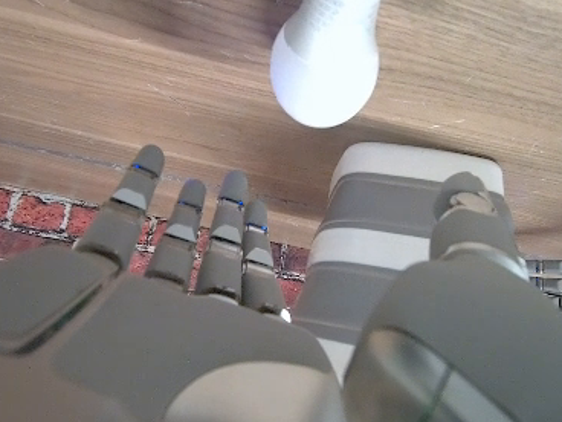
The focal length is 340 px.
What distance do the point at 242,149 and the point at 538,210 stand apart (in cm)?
33.3

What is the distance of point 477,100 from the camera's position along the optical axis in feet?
0.80

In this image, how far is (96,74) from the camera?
0.28 m

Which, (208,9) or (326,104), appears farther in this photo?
(208,9)

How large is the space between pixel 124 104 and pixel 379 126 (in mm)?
238

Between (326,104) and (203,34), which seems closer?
(326,104)

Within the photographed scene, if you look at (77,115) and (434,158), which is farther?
(77,115)

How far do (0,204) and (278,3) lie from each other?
769mm

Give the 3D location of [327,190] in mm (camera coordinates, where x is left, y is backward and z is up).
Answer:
(-58, -437, 24)

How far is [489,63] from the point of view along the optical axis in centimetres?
21.1

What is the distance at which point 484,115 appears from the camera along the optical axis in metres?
0.26

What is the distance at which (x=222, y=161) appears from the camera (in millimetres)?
405

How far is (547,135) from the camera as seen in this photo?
26.5 centimetres

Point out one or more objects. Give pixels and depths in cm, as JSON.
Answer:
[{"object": "white light bulb", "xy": [330, 43], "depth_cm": 16.0}]

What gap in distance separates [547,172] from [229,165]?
0.32m

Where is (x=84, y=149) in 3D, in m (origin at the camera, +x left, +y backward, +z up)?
(0.261, -0.440, 0.075)

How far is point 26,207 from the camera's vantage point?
69.6 centimetres

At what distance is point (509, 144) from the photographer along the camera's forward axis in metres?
0.28
